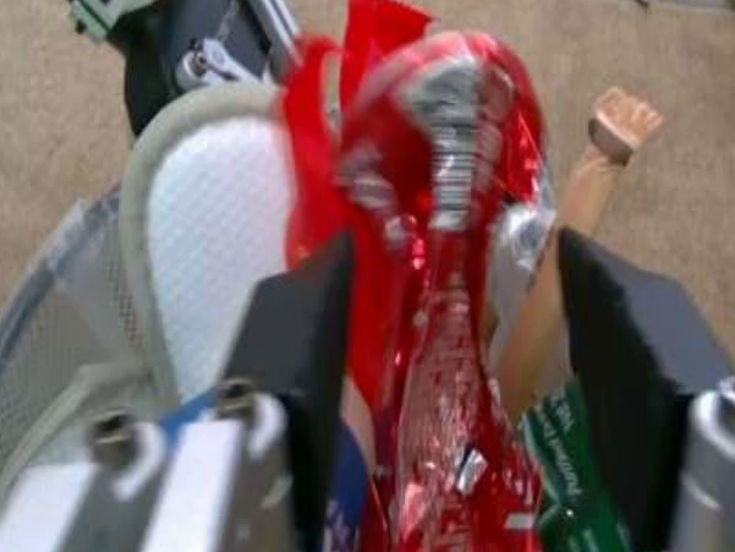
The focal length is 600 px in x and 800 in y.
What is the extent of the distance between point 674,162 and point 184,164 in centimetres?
67.6

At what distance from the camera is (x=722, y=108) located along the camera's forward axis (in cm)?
74.8

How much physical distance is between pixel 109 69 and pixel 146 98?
20.32 inches

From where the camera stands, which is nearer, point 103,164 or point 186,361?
point 186,361

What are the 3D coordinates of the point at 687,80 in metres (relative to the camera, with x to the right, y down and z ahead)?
(0.432, -0.198, 0.764)

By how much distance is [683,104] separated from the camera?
741 mm

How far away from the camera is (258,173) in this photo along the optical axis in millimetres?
182

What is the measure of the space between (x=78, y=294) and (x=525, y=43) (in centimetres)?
65.6

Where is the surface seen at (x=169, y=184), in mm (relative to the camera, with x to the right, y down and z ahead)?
(-58, -20, 181)

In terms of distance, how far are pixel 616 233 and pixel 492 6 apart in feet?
0.970

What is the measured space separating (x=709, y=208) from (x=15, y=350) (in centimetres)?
70.1

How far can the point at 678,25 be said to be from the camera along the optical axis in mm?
810

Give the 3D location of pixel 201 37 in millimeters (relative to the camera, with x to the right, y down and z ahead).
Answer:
(-54, -59, 200)

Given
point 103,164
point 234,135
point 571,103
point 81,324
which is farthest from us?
point 571,103

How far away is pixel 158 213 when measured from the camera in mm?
183

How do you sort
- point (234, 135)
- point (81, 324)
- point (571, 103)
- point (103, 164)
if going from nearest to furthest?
point (234, 135), point (81, 324), point (103, 164), point (571, 103)

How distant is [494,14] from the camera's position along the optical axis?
77.3cm

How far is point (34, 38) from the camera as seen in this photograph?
2.160 ft

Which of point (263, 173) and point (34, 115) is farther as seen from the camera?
point (34, 115)

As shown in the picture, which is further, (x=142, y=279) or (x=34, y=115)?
(x=34, y=115)

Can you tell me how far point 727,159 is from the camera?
2.318 ft

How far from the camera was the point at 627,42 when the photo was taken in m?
0.781
